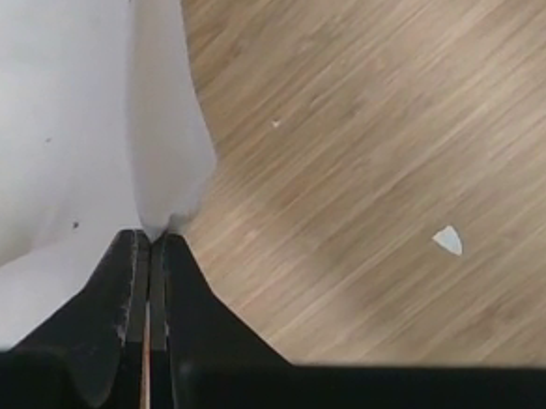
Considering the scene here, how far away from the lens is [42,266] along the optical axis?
12.57 inches

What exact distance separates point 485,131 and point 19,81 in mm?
199

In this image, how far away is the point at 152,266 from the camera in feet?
0.394

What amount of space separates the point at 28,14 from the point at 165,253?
21.5 cm

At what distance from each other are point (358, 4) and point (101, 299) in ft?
0.765

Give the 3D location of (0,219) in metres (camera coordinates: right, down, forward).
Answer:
(-0.123, 0.007, 0.319)

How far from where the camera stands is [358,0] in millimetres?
305

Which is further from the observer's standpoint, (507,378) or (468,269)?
(468,269)

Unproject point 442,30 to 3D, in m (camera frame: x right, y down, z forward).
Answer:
(0.068, -0.072, 0.309)

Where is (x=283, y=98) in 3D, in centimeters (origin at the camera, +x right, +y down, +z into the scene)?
(0.4, -4.6, 31.5)

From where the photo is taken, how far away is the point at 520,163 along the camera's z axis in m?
0.322

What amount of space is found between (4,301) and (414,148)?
0.193 meters

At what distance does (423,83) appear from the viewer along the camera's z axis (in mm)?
314

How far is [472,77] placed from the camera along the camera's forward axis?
313 mm

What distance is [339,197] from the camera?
1.069ft

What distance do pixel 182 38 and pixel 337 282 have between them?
0.127 metres

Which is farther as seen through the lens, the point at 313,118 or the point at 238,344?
the point at 313,118

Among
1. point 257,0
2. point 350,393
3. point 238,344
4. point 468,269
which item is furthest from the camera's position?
point 468,269

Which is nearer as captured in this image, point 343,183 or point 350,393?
point 350,393

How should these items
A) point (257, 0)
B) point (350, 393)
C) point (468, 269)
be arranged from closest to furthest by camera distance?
point (350, 393), point (257, 0), point (468, 269)

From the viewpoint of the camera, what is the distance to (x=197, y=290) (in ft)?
0.353

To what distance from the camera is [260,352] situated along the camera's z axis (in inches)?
3.68

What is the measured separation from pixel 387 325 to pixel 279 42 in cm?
13.5
